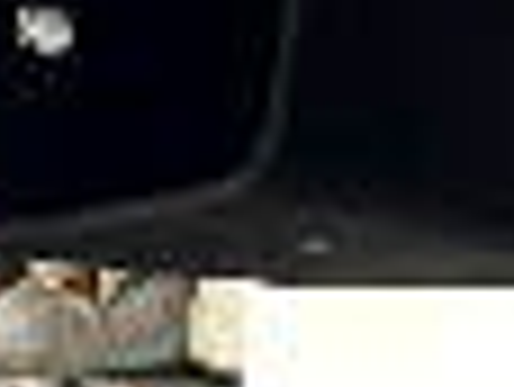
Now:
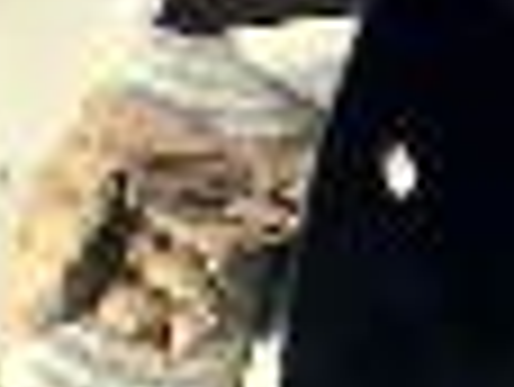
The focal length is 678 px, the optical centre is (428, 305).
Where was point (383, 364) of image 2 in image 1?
[47, 206]
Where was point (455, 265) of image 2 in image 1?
[132, 105]
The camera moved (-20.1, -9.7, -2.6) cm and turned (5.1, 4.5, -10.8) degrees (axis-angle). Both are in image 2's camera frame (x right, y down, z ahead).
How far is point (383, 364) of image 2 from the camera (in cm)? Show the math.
In image 1: (47, 206)
Lens distortion: too large to triangulate
Depth by eye ~ 35.6 cm
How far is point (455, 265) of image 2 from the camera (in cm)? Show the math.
In image 1: (132, 105)
Lens distortion: too large to triangulate
Depth by eye ~ 40.2 cm
